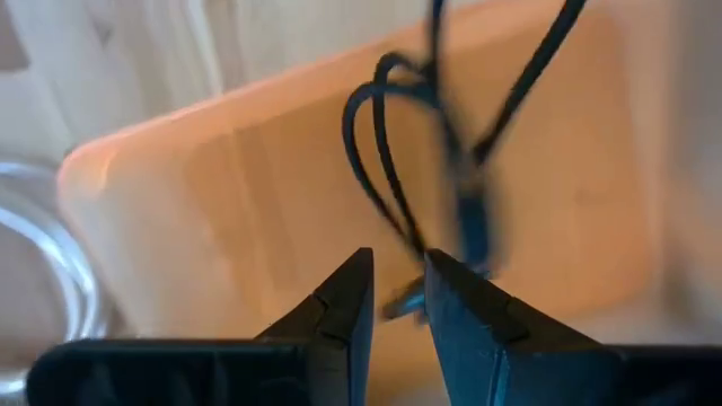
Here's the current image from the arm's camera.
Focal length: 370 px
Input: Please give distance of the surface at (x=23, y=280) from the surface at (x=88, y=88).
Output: The surface at (x=88, y=88) lies at a distance from the surface at (x=23, y=280) of about 0.113 metres.
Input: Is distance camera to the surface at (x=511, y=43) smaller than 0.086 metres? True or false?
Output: False
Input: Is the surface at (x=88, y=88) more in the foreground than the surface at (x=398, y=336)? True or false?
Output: True
